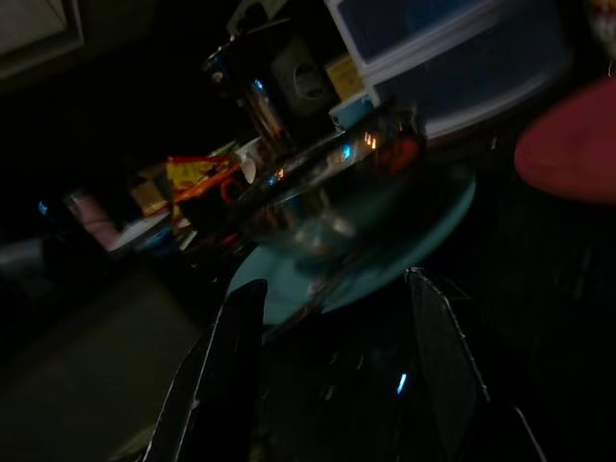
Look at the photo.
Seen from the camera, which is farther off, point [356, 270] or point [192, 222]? point [192, 222]
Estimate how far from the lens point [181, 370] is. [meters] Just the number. 0.073
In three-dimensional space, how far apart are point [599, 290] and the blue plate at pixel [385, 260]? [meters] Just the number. 0.115
